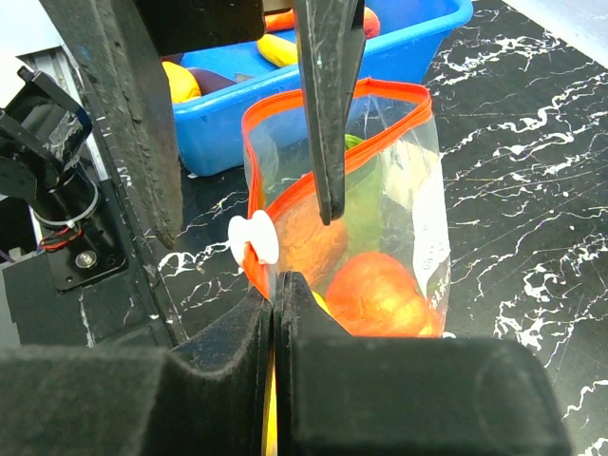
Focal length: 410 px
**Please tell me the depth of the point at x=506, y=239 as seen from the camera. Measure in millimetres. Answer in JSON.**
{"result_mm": 437}

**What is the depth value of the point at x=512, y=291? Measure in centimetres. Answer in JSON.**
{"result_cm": 40.4}

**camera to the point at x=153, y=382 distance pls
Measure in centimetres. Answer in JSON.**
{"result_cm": 4.0}

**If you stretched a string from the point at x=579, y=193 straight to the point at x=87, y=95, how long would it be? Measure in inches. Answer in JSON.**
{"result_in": 24.8}

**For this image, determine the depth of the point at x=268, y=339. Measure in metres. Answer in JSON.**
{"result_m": 0.113}

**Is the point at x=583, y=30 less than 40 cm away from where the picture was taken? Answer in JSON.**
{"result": false}

